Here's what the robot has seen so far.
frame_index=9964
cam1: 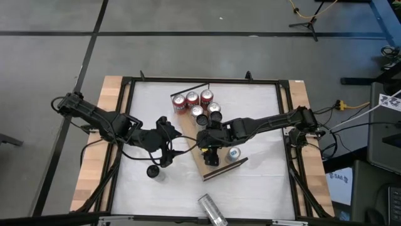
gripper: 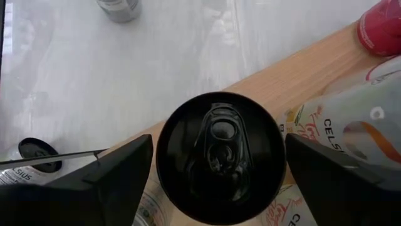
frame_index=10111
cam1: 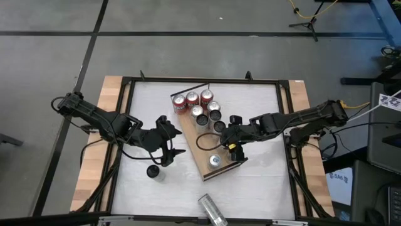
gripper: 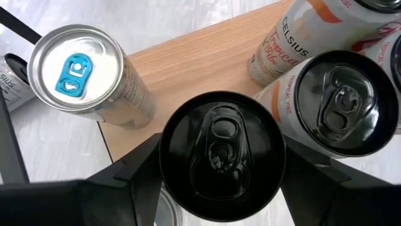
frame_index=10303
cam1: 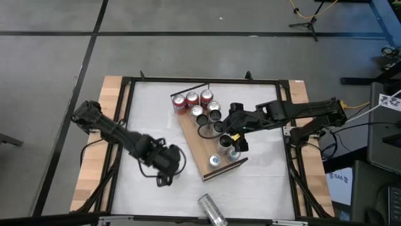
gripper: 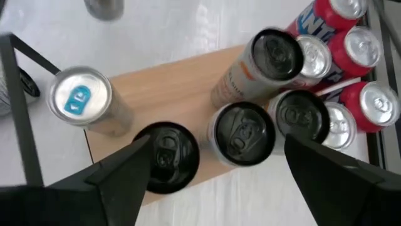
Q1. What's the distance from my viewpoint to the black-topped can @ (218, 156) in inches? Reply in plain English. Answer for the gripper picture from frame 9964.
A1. The depth of the black-topped can @ (218, 156) is 3.8 inches.

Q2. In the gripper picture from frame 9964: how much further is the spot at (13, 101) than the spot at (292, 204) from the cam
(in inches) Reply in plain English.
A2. The additional distance from the camera to the spot at (13, 101), beyond the spot at (292, 204), is 4.9 inches.

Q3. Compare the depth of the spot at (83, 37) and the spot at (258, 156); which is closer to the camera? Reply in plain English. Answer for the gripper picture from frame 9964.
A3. In the depth comparison of the spot at (83, 37) and the spot at (258, 156), the closer one is the spot at (258, 156).

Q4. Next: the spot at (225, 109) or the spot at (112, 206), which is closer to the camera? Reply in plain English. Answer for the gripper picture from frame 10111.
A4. Of the spot at (112, 206) and the spot at (225, 109), the one nearer the lens is the spot at (112, 206).

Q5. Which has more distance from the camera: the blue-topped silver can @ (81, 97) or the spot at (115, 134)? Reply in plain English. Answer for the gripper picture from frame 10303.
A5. Out of the spot at (115, 134) and the blue-topped silver can @ (81, 97), the one further from the camera is the spot at (115, 134).

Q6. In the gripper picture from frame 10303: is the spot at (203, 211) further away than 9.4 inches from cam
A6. yes

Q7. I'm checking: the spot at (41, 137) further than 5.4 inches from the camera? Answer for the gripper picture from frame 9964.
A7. yes

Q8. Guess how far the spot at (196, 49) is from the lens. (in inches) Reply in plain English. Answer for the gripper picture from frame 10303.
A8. The range from the camera to the spot at (196, 49) is 15.7 inches.

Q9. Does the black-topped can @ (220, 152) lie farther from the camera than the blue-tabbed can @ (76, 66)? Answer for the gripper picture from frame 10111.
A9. no

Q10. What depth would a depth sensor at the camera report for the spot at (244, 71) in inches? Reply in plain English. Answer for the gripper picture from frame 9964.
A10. Seen from the camera, the spot at (244, 71) lies at a depth of 11.7 inches.

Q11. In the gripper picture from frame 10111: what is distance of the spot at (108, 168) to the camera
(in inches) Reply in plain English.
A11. The z-distance from the camera to the spot at (108, 168) is 2.7 inches.

